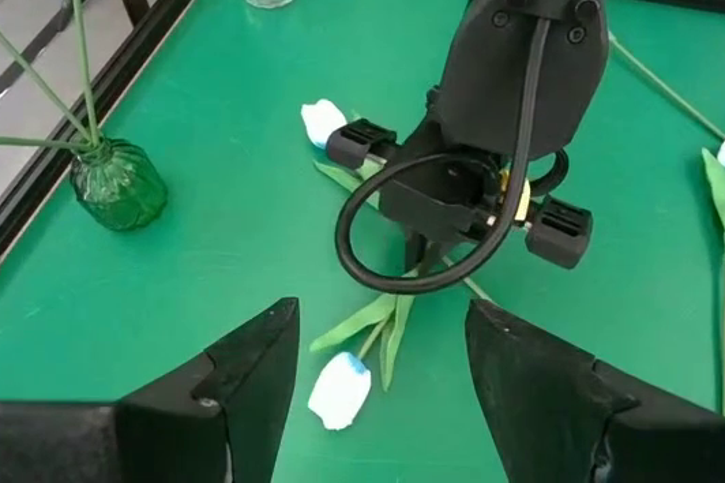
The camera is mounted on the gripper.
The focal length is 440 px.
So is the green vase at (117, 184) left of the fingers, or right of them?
From what I can see, left.
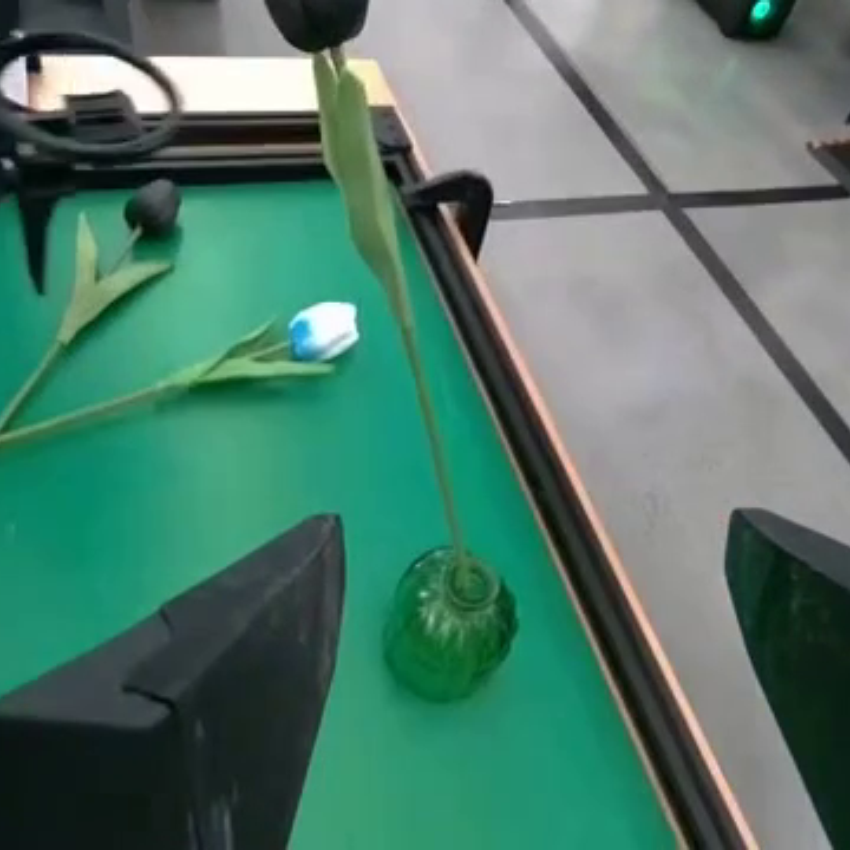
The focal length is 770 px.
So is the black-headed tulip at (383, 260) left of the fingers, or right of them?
From what I can see, left.
